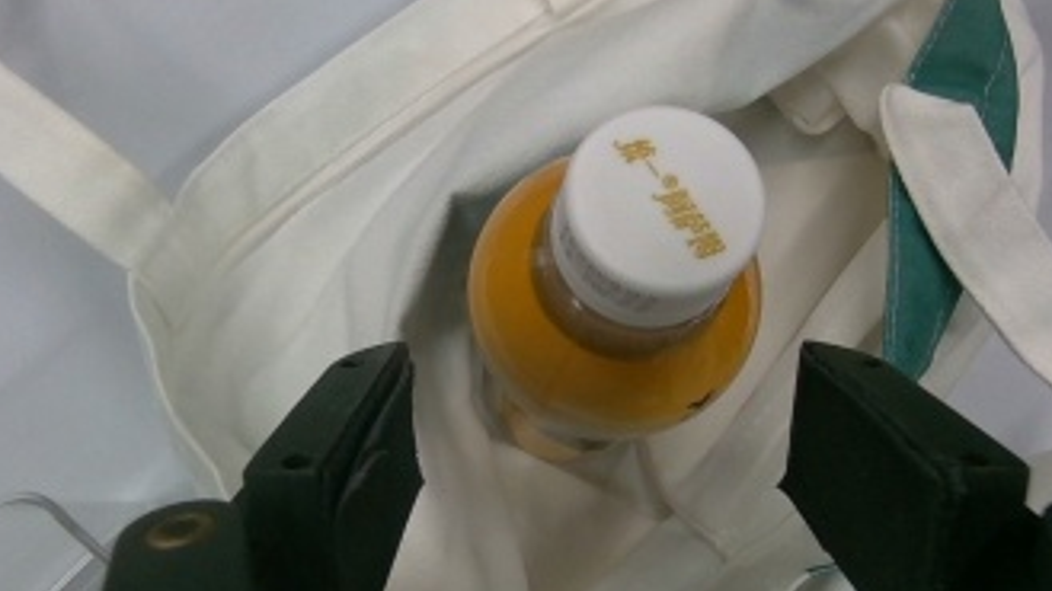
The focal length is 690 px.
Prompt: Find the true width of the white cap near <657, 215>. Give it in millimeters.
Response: approx. 28 millimeters

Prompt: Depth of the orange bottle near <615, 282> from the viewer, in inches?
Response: approx. 3.8 inches

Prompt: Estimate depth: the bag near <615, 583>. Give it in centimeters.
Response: approx. 20.8 centimeters

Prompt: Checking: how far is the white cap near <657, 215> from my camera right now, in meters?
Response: approx. 0.097 meters

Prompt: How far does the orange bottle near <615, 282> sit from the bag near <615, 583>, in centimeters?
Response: approx. 13.8 centimeters

